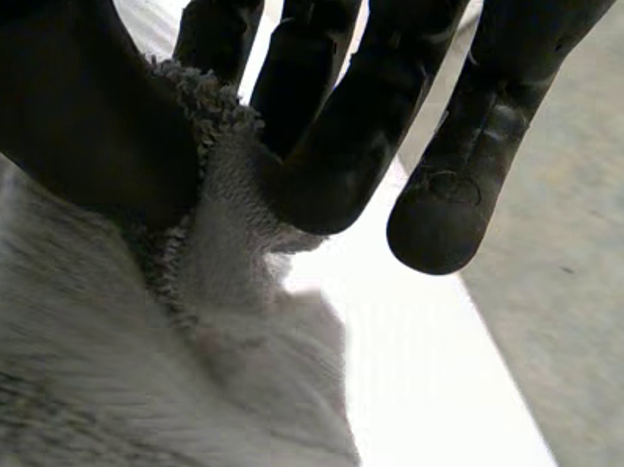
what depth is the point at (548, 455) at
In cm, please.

around 60.3 cm

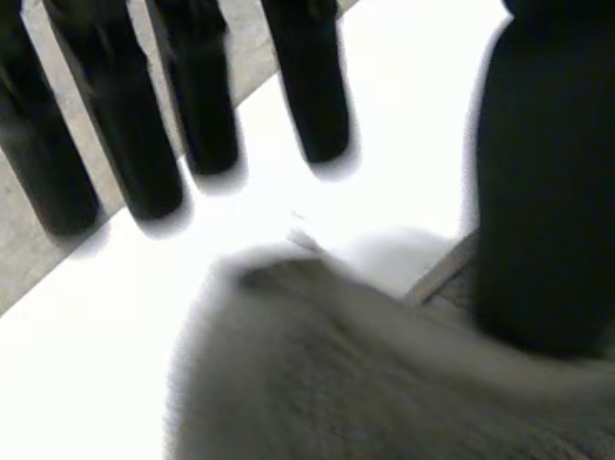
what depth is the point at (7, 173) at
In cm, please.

around 50.2 cm

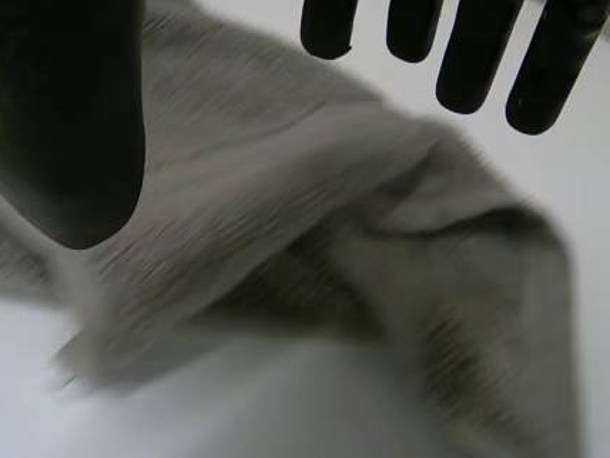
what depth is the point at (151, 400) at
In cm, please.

around 17.9 cm

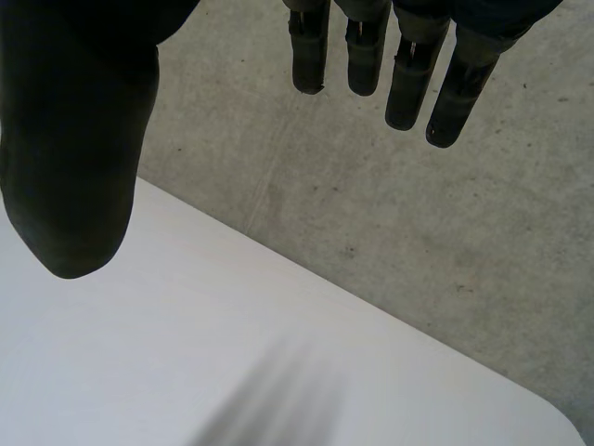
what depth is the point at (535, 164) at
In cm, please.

around 58.2 cm

